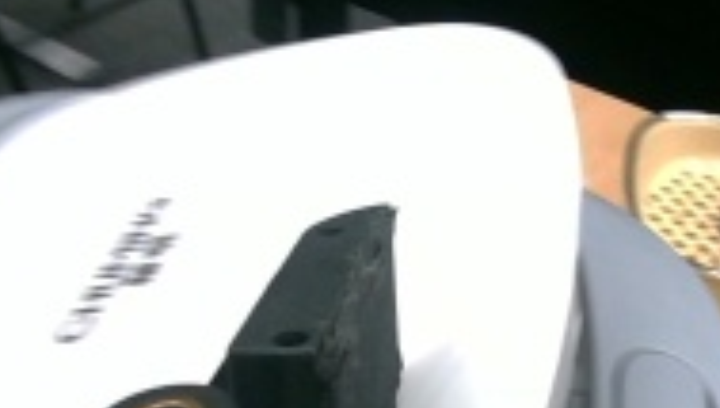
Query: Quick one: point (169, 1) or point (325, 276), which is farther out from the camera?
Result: point (169, 1)
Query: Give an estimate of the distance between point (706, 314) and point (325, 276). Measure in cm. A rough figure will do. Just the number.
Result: 12
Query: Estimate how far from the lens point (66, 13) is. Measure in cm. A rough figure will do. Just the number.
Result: 220
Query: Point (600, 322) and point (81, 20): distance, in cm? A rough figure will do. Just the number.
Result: 217
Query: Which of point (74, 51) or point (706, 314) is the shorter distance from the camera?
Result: point (706, 314)
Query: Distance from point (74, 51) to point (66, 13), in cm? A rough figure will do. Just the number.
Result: 18
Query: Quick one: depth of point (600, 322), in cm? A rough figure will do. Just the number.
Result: 17
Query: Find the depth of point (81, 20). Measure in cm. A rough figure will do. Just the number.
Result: 218
